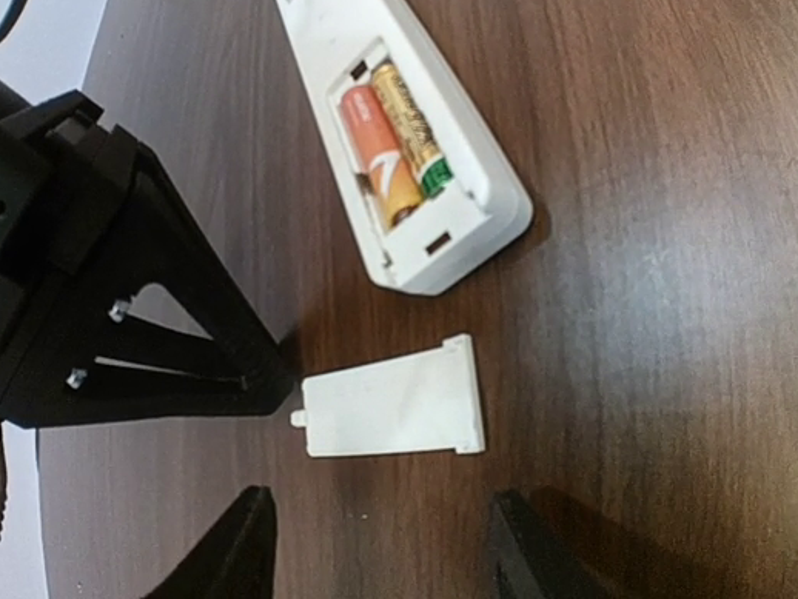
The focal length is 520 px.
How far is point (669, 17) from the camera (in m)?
0.093
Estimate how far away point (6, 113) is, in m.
0.094
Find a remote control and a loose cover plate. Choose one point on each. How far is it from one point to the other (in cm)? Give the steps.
Remote control: pixel (339, 14), depth ≈ 14.3 cm
Loose cover plate: pixel (393, 401), depth ≈ 12.9 cm
Gap across the image ≈ 10.9 cm
Depth gap = 14.3 - 12.9 = 1.4 cm
Total distance = sqrt(gap across the image^2 + depth gap^2) = sqrt(10.9^2 + 1.4^2) = 11.0 cm
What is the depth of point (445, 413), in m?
0.117
